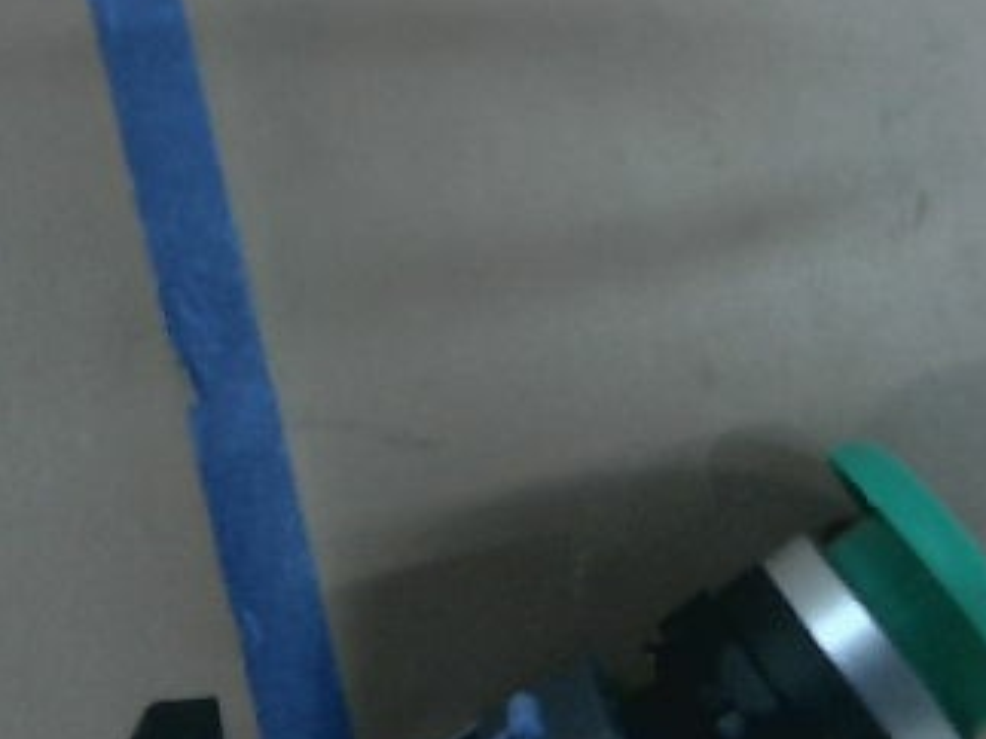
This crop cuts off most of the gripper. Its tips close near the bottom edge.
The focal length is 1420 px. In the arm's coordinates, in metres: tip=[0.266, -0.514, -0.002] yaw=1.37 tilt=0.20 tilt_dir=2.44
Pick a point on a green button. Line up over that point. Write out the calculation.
Green button: pixel (770, 700)
Going straight down, the gripper lands at: (643, 727)
Error right in the picture ≈ 0.011 m
Error up in the picture ≈ 0.007 m
Picture right, in the arm's axes = (cos(yaw), sin(yaw)) = (cos(1.37), sin(1.37)) = (0.199, 0.980)
Picture up, in the arm's axes = (-sin(yaw), cos(yaw)) = (-0.980, 0.199)
Move = error right × picture right + error up × picture up = 0.011 × (0.199, 0.980) + 0.007 × (-0.980, 0.199) = (-0.005, 0.012) m
Goal = tip + move = (0.266, -0.514) + (-0.005, 0.012) = (0.261, -0.502) m
Length of the move = √((-0.005)² + 0.012²) = 0.013 m
Lined up before the move (within 0.02 m)? 0.013 < 0.02, so yes
